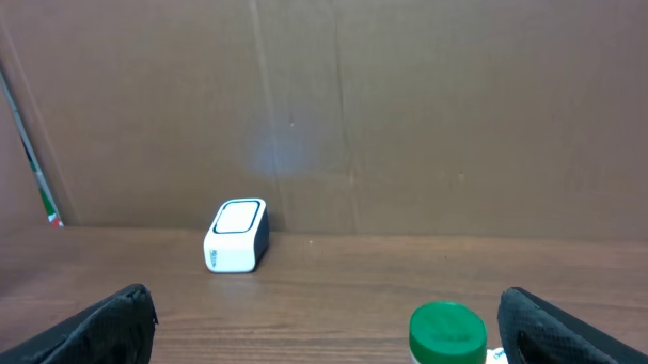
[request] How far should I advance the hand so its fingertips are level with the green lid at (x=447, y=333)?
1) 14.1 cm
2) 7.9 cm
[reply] 1)
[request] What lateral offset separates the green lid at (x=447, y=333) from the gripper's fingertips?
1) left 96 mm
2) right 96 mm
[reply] 2)
